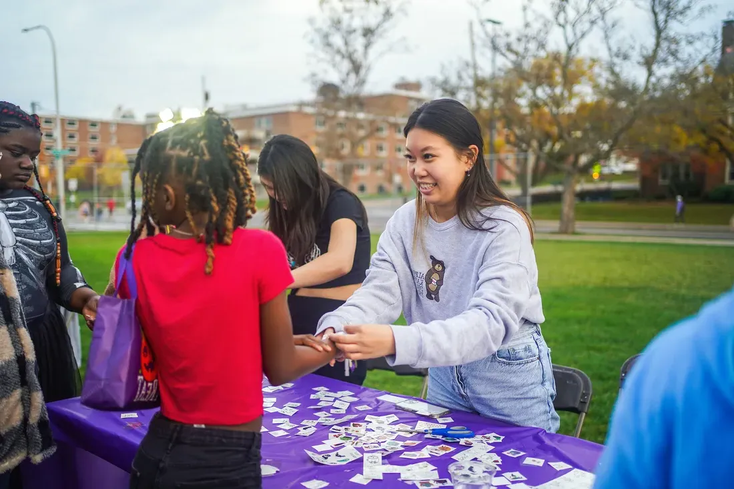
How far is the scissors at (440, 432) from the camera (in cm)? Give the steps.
Opposite edges: (399, 431), (473, 432)
Physical size across the line of sight ≈ 27.5 cm
Size in pixels = √((473 - 399)² + (432 - 431)²) = 74 px
Focal length ≈ 610 px
Depth = focal length × physical size / size in pixels = 610 × 27.5 / 74 = 226.7 cm
